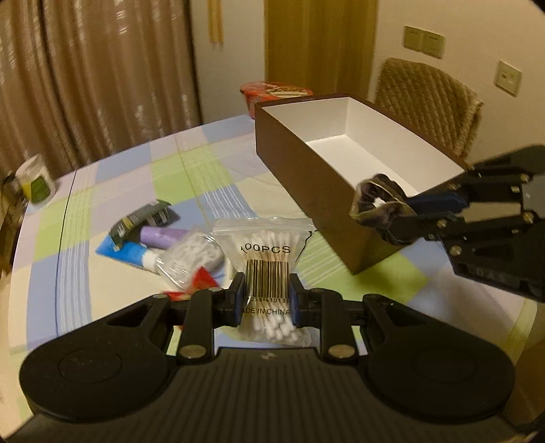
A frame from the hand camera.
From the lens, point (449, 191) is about 15.8cm away.
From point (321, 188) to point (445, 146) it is 64.5cm.
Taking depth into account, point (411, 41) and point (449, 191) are 87.7cm apart.
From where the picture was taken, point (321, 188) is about 33.0cm away.
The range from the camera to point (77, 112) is 103.6cm.
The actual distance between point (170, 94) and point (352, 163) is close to 123.9cm.
